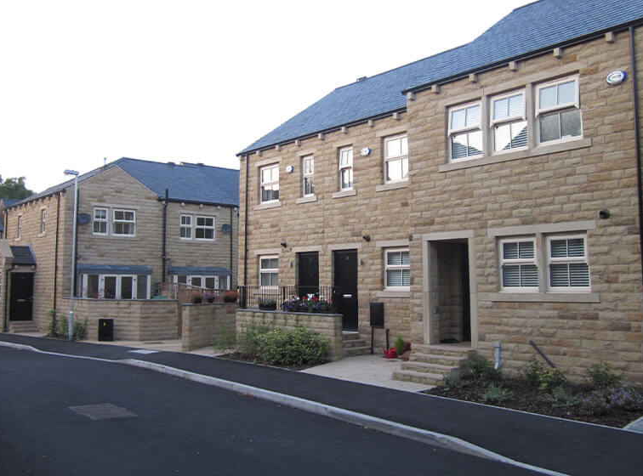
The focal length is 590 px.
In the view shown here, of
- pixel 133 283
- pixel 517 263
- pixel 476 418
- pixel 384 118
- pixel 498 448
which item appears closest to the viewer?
pixel 498 448

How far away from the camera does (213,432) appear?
8687 mm

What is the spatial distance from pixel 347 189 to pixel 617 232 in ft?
27.8

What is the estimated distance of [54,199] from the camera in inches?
1073

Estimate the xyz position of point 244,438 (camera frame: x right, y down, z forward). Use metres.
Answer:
(-1.09, 2.83, 8.36)

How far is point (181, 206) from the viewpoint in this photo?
98.1ft

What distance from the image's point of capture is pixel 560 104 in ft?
38.0

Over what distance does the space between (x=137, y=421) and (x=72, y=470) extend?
2.69m

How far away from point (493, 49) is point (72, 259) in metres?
20.4

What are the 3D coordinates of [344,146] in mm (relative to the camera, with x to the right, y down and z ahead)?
(690, -2807, 17982)

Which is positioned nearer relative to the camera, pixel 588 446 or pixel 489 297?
pixel 588 446

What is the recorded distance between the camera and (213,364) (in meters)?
15.7

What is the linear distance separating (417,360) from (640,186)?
5673mm

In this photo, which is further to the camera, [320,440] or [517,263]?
[517,263]

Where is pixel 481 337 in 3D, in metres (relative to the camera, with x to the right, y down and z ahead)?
(3.33, 2.06, 12.33)

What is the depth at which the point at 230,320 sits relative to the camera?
20.6 meters

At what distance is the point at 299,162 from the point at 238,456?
512 inches

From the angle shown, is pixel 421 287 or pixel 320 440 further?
pixel 421 287

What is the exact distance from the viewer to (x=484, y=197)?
12.5 m

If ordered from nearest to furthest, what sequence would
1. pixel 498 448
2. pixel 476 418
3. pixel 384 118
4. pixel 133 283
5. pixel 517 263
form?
pixel 498 448, pixel 476 418, pixel 517 263, pixel 384 118, pixel 133 283

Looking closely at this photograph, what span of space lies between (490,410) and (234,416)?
4.28 meters

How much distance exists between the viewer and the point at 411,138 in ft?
45.8

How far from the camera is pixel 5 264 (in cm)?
2817
